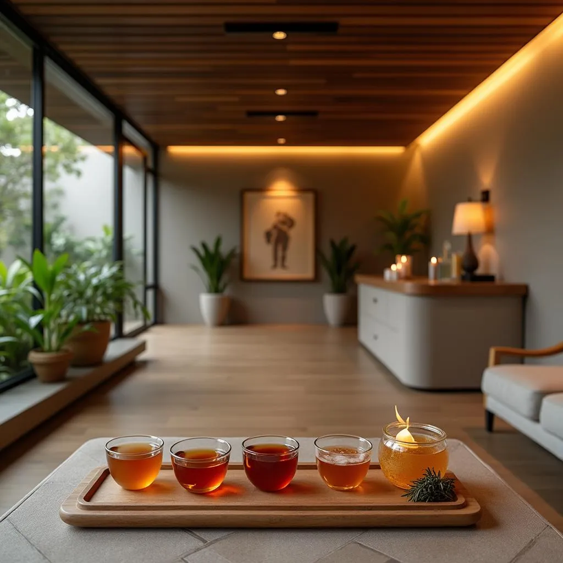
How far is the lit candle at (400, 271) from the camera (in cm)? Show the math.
Opposite edges: (399, 262), (401, 278)
True span ≈ 15.7 cm
Apparent span = √((401 − 399)² + (278 − 262)²) = 16 px
Focal length ≈ 550 px
Depth = focal length × true span / apparent span = 550 × 15.7 / 16 = 539.7 cm
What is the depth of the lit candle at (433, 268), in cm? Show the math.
Opposite edges: (433, 256), (433, 281)
True span ≈ 20.7 cm
Apparent span = 281 − 256 = 25 px
Depth = focal length × true span / apparent span = 550 × 20.7 / 25 = 455.4 cm
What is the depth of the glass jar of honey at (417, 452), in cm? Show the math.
Opposite edges: (396, 406), (396, 487)
True span ≈ 14.0 cm
Apparent span = 487 − 406 = 81 px
Depth = focal length × true span / apparent span = 550 × 14.0 / 81 = 95.1 cm
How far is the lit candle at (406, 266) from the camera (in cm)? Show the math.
Opposite edges: (406, 255), (406, 278)
True span ≈ 22.2 cm
Apparent span = 278 − 255 = 23 px
Depth = focal length × true span / apparent span = 550 × 22.2 / 23 = 530.9 cm
